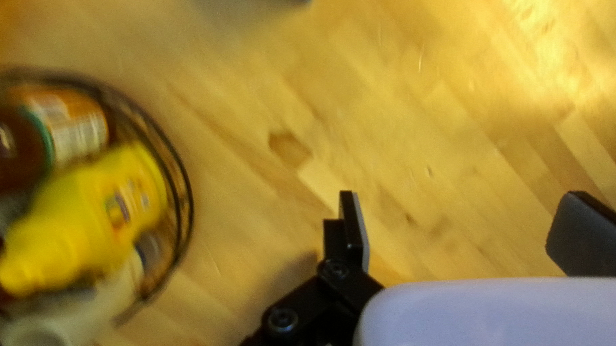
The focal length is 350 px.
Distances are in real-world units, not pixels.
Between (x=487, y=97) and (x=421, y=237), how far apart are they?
6.43 inches

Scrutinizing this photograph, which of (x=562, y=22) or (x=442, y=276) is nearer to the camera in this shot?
(x=562, y=22)

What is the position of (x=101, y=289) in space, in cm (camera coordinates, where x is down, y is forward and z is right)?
(8.5, 25.5, -15.1)

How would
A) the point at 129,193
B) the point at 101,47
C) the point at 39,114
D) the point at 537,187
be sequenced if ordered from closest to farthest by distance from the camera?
the point at 39,114 → the point at 129,193 → the point at 101,47 → the point at 537,187

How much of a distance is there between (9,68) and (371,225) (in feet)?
1.258

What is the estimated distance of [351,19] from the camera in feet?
1.079

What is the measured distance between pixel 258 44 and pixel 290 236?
7.88 inches

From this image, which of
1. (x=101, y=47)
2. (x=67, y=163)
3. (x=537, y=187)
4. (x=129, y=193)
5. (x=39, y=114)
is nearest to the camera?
(x=39, y=114)

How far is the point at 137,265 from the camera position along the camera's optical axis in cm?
30.6

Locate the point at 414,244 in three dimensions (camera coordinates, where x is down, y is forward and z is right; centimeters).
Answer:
(8.1, 39.5, 12.1)

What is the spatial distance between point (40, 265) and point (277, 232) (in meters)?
0.223

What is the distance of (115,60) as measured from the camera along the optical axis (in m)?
0.331

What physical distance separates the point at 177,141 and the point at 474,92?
0.303 meters

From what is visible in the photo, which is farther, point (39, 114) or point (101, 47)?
point (101, 47)

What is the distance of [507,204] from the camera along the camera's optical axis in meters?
0.386

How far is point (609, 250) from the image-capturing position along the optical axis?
0.118m

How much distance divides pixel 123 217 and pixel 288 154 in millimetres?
165

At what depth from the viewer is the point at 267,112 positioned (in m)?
0.349

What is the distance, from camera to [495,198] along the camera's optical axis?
38.4 cm

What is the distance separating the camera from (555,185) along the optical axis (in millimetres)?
382

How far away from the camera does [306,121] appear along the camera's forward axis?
0.353 m

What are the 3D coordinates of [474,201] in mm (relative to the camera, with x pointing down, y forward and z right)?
(32, 384, 184)

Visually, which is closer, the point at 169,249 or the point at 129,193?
the point at 129,193
